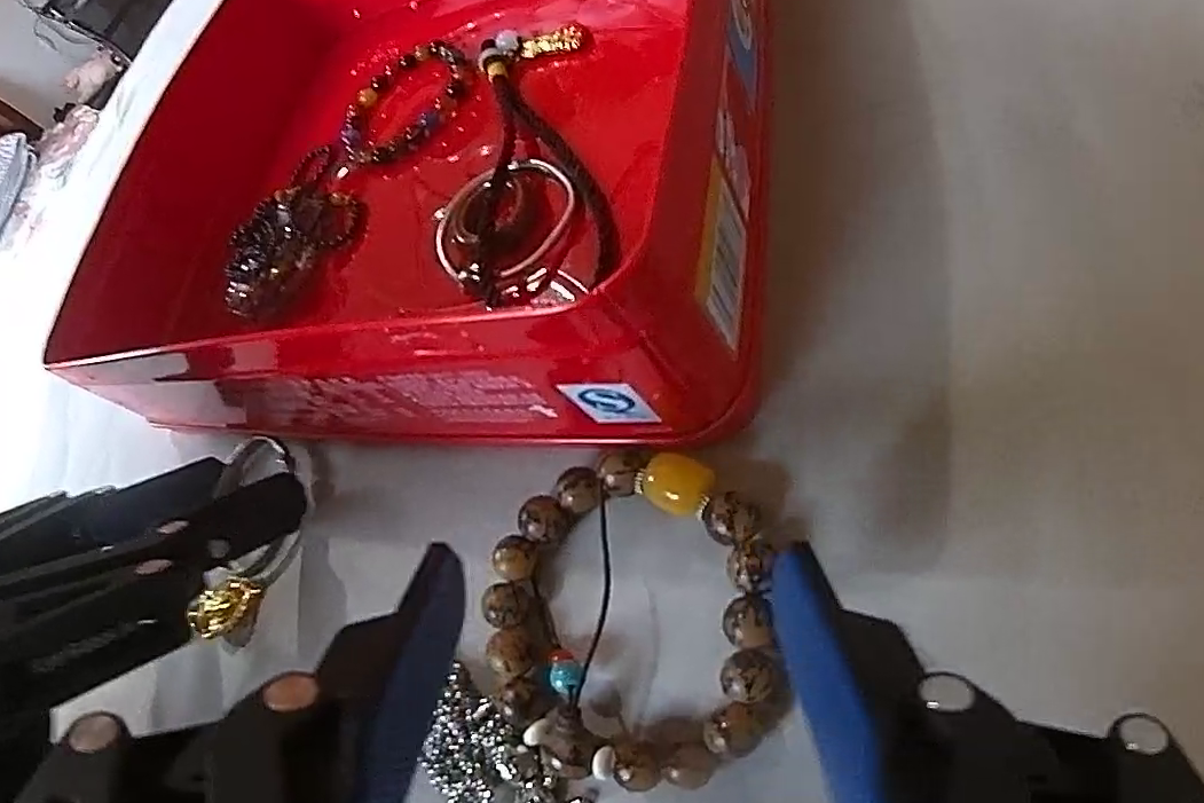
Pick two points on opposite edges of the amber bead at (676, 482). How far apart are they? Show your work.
True span ≈ 1.5 cm
Endpoints: (647, 464), (705, 501)
Apparent span = √((705 - 647)² + (501 - 464)²) = 69 px
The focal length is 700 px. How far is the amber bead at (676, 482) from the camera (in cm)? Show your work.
Distance = focal length · true span / apparent span = 700 · 1.5 / 69 = 15.2 cm
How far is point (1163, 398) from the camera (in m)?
0.12
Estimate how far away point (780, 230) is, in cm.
17.3
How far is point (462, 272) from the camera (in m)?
0.20
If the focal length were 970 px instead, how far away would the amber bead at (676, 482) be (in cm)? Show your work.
Distance = focal length · true span / apparent span = 970 · 1.5 / 69 = 21.1 cm
